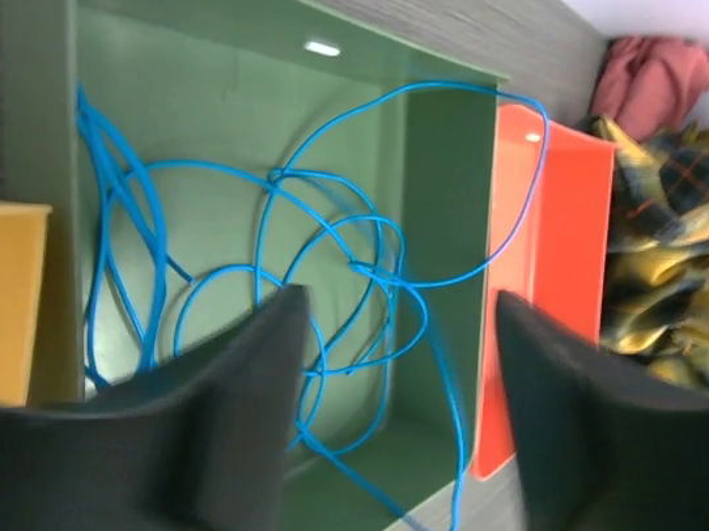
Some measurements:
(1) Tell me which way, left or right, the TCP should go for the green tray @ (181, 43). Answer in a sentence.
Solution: Relative to the gripper, the green tray @ (181, 43) is on the left.
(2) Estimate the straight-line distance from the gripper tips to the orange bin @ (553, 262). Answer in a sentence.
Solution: The distance from the fingertips to the orange bin @ (553, 262) is 29.2 cm.
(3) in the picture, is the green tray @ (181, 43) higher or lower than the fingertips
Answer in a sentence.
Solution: The green tray @ (181, 43) is higher in the picture.
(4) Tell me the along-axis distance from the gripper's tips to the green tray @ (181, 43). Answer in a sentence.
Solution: Counting only the direction the gripper points, the green tray @ (181, 43) is ahead of the jaw tips by 8.6 cm.
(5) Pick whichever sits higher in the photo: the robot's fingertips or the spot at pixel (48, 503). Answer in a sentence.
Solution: In the photo, the robot's fingertips appear higher than the spot at pixel (48, 503).
